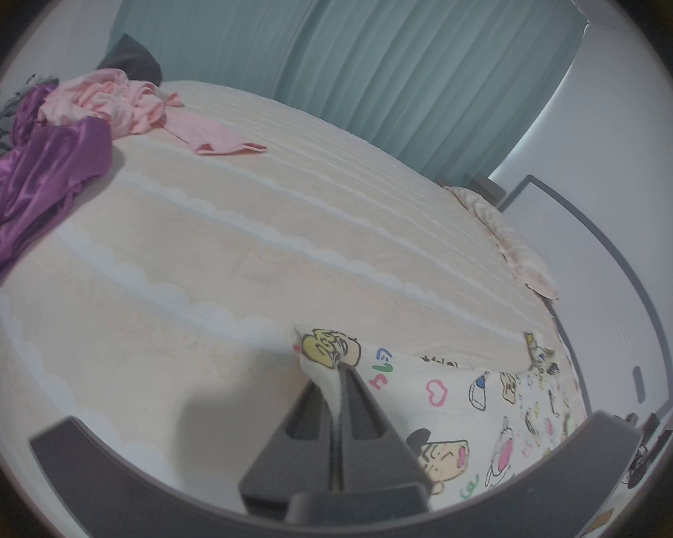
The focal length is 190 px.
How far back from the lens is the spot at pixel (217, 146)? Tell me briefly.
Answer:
The spot at pixel (217, 146) is at a depth of 18.7 cm.
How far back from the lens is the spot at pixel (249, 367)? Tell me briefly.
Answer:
The spot at pixel (249, 367) is at a depth of 8.0 cm.
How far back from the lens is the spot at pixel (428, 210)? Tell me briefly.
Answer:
The spot at pixel (428, 210) is at a depth of 40.0 cm.
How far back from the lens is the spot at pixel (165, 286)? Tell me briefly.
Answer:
The spot at pixel (165, 286) is at a depth of 8.3 cm.
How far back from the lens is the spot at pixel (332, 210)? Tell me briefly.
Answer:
The spot at pixel (332, 210) is at a depth of 20.4 cm.
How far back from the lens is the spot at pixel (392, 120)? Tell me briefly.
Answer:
The spot at pixel (392, 120) is at a depth of 95.1 cm.
